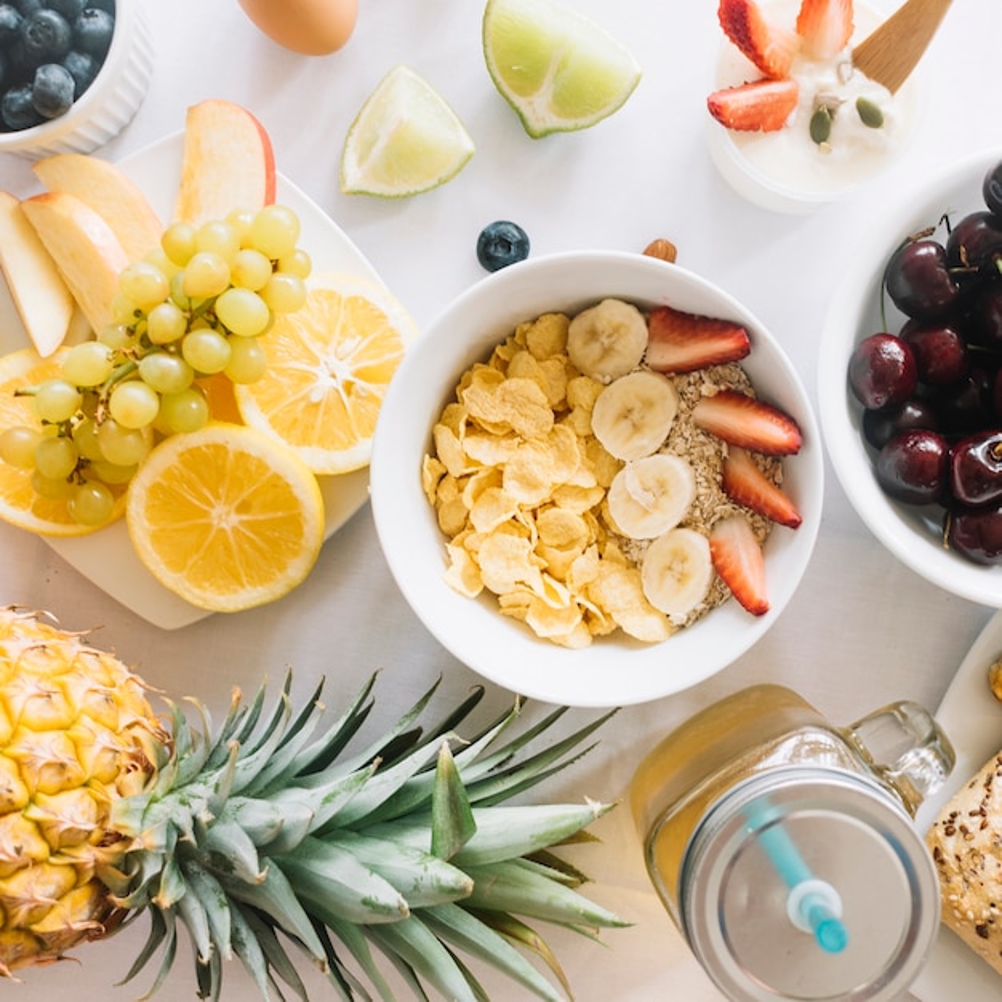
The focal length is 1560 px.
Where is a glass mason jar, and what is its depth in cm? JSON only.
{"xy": [796, 845], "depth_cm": 49.2}
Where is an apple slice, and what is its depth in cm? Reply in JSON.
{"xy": [80, 252], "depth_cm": 57.2}
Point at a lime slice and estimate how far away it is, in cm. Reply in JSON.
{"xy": [404, 140], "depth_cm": 58.3}
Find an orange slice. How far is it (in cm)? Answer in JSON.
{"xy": [328, 372], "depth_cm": 57.3}
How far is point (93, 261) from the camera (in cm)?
57.1
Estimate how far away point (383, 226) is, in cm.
60.1
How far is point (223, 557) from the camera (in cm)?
57.7
